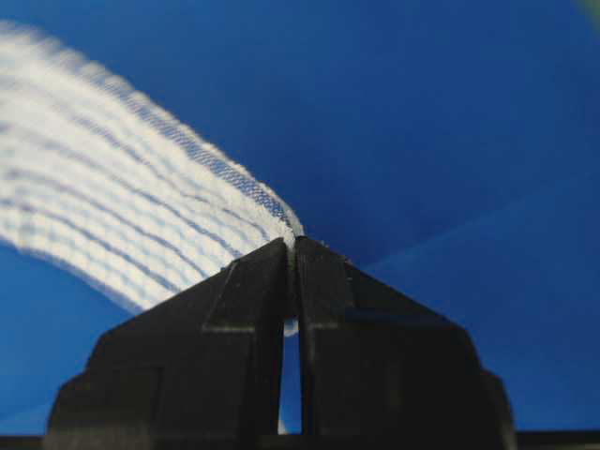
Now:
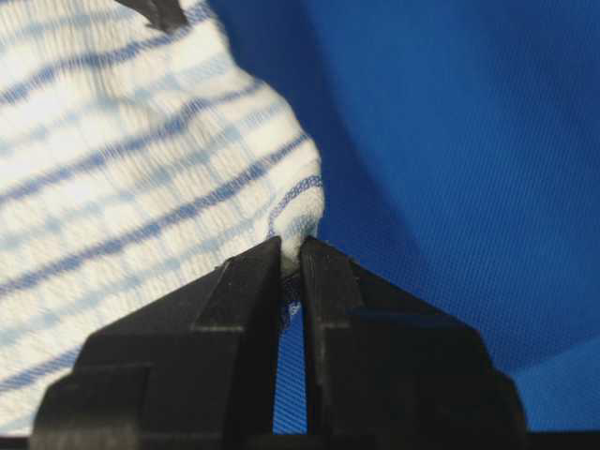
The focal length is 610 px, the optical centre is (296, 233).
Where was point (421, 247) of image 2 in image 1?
[460, 131]
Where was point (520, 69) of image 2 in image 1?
[514, 31]
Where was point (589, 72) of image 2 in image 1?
[560, 27]
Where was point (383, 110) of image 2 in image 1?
[430, 61]
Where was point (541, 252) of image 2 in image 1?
[538, 127]
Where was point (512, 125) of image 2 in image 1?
[512, 61]
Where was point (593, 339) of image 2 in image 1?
[578, 173]
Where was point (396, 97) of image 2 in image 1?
[437, 54]
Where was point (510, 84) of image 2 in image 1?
[509, 39]
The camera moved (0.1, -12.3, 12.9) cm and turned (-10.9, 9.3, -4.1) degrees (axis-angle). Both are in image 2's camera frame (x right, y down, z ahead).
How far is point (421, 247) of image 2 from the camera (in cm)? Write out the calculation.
In image 1: (460, 131)
Lens distortion: small
Corrected for the turn = (460, 131) rotated by (10.9, -9.3, 4.1) degrees = (374, 20)
Parallax in y = 20 - 247 = -227 px
Pixels from centre = 20 - 233 = -213 px
Depth = (focal length · move down - pixels from centre · move ahead) / parallax = (610 · (-12.3) - (-213) · 12.9) / (-227) = (-7503 - (-2747.7)) / (-227) = -4755.3 / (-227) = 20.9 cm
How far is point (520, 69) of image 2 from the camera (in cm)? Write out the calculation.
In image 1: (514, 31)
Lens distortion: small
Corrected for the turn = (514, 31) rotated by (10.9, -9.3, 4.1) degrees = (439, -81)
Parallax in y = -81 - 69 = -150 px
Pixels from centre = -81 - 233 = -314 px
Depth = (focal length · move down - pixels from centre · move ahead) / parallax = (610 · (-12.3) - (-314) · 12.9) / (-150) = (-7503 - (-4050.6)) / (-150) = -3452.4 / (-150) = 23.0 cm
